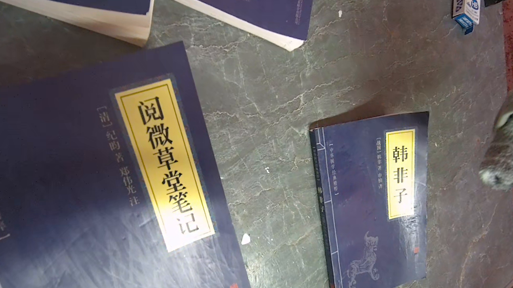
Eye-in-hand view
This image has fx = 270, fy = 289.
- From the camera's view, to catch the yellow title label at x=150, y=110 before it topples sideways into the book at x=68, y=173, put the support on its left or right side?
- left
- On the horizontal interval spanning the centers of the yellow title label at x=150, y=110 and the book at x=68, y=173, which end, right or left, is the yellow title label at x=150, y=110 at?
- right
